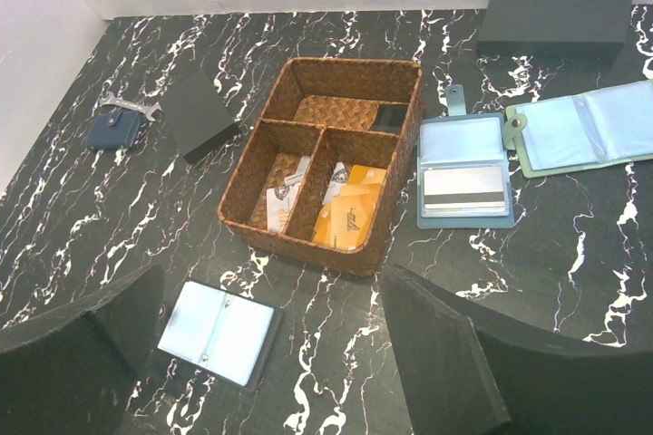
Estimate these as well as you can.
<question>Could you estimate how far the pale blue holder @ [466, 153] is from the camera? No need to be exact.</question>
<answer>Estimated at 485 mm.</answer>
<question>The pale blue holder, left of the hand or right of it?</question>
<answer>Should be right.</answer>
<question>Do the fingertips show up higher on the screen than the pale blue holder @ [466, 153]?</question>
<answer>No.</answer>
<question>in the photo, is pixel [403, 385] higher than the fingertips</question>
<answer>No.</answer>
